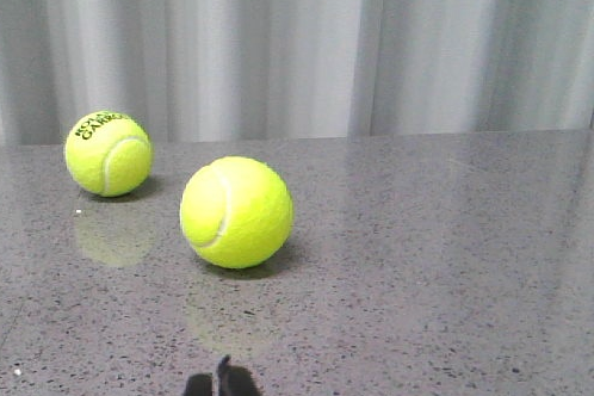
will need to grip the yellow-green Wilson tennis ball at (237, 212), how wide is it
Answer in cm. The width of the yellow-green Wilson tennis ball at (237, 212) is 6.1 centimetres.
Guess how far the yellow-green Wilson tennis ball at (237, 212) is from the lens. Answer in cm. The yellow-green Wilson tennis ball at (237, 212) sits 29.9 centimetres from the camera.
